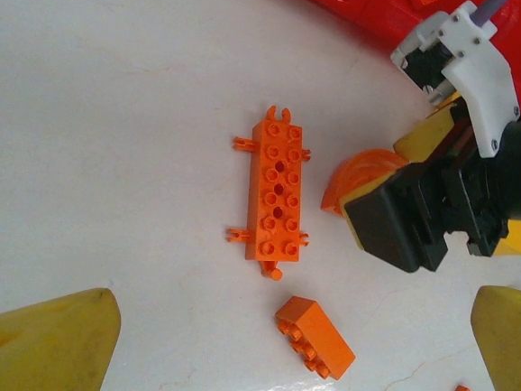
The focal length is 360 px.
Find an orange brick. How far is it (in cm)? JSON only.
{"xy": [301, 319], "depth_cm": 21.7}
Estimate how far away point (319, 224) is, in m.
0.271
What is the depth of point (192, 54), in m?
0.252
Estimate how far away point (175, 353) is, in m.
0.210
